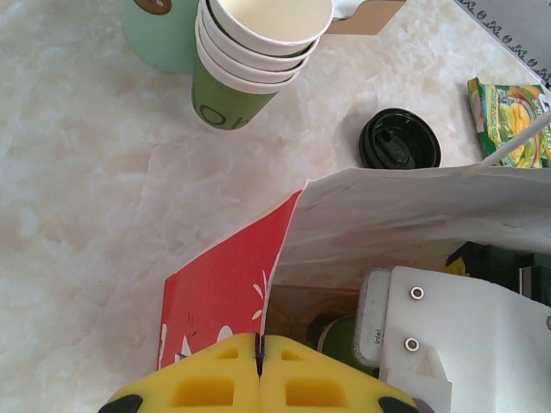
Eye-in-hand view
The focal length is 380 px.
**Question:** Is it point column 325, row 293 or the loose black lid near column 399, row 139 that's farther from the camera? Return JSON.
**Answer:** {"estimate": "loose black lid near column 399, row 139"}

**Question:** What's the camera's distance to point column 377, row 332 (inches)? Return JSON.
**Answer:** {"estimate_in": 5.9}

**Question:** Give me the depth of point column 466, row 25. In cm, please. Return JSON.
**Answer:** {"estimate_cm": 57.1}

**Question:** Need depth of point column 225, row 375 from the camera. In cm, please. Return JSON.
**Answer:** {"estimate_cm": 7.1}

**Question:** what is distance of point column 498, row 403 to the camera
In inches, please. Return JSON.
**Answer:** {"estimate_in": 5.3}

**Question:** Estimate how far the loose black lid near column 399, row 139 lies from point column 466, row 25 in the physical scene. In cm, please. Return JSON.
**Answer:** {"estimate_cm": 26.3}

